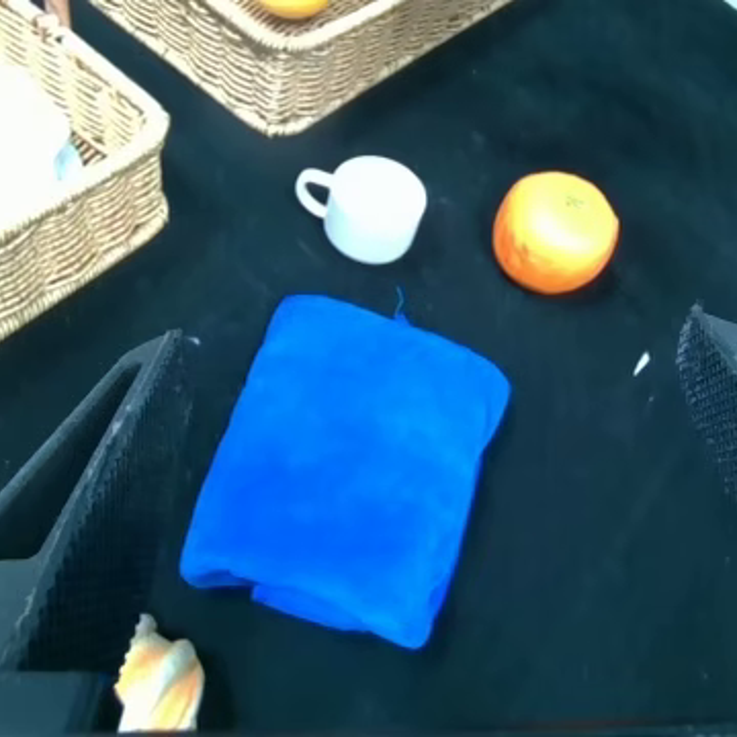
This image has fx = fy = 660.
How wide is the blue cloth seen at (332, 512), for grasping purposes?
My estimate is 114 millimeters.

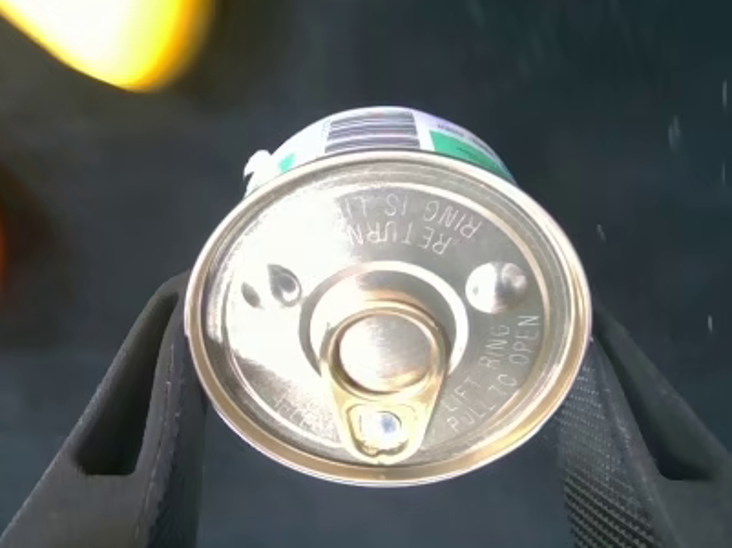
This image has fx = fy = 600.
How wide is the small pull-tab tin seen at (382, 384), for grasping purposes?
My estimate is 22 millimeters.

